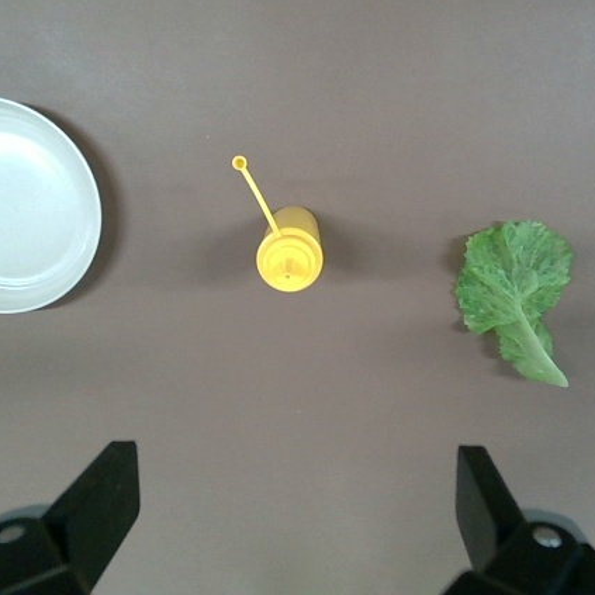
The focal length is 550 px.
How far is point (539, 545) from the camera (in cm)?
10.1
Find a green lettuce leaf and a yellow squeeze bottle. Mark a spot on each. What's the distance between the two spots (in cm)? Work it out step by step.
Green lettuce leaf: pixel (514, 274), depth ≈ 52.4 cm
Yellow squeeze bottle: pixel (289, 253), depth ≈ 38.1 cm
Difference across the image ≈ 20.5 cm
Depth difference = 52.4 − 38.1 = 14.3 cm
Total distance = √(difference across the image² + depth difference²) = √(20.5² + 14.3²) = 25.0 cm
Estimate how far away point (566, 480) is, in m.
0.599
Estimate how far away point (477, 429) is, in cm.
58.3
